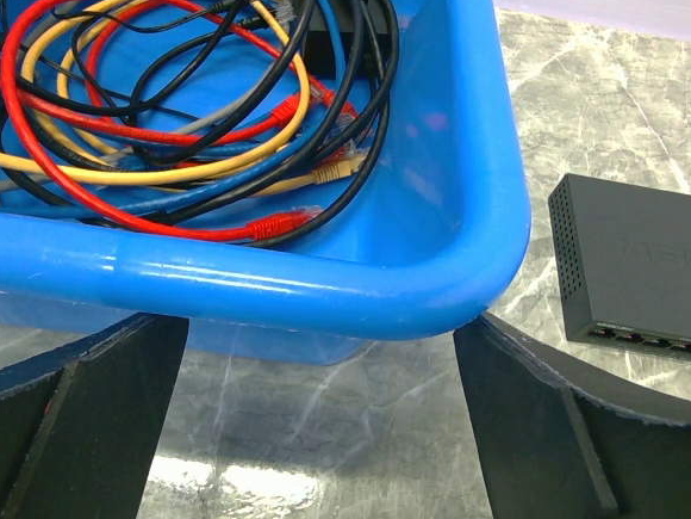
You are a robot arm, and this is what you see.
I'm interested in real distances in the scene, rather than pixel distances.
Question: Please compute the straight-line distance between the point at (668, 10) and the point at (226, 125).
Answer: 42 cm

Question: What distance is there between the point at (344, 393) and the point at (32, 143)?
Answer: 18 cm

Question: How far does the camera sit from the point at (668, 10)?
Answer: 42 cm

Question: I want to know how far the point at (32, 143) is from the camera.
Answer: 20 cm

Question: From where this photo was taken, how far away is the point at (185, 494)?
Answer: 19 cm

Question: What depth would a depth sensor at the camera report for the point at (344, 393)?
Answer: 22 cm

